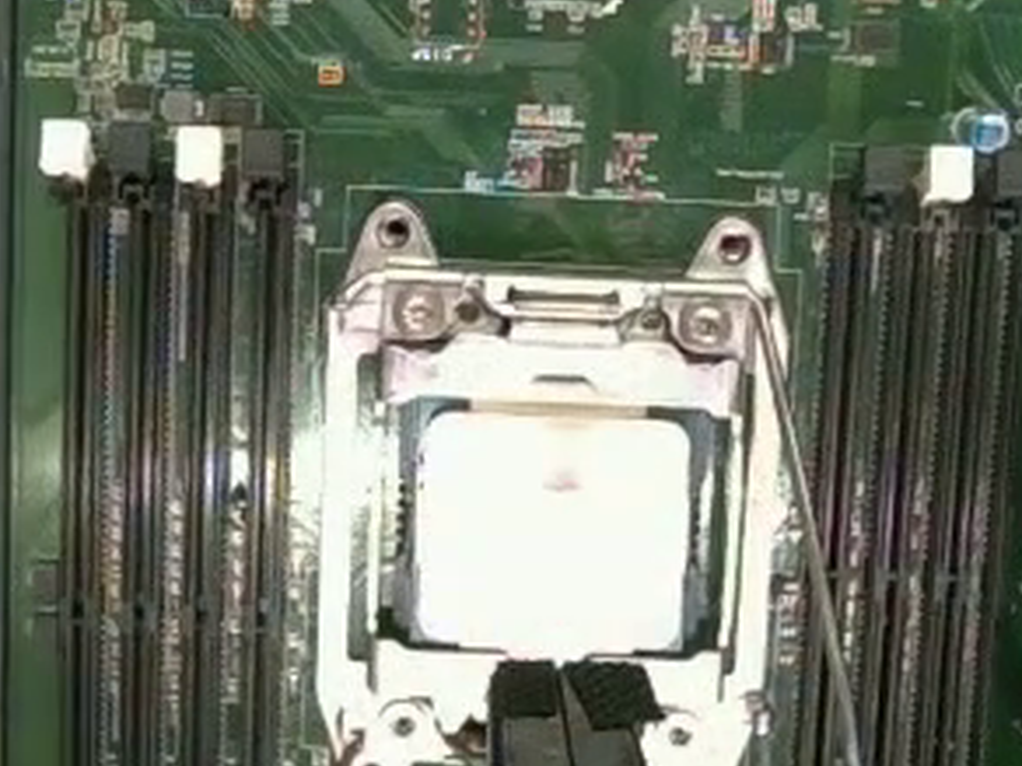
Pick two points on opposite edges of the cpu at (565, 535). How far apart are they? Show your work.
Real size ≈ 4.6 cm
Endpoints: (412, 527), (692, 542)
Apparent size = √((692 − 412)² + (542 − 527)²) = 280 px
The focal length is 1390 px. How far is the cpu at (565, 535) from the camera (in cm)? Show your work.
Depth = focal length × real size / apparent size = 1390 × 4.6 / 280 = 22.8 cm
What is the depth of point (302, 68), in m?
0.230
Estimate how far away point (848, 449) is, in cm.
23.4
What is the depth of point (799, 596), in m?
0.237
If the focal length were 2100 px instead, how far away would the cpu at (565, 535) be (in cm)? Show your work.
Depth = focal length × real size / apparent size = 2100 × 4.6 / 280 = 34.5 cm
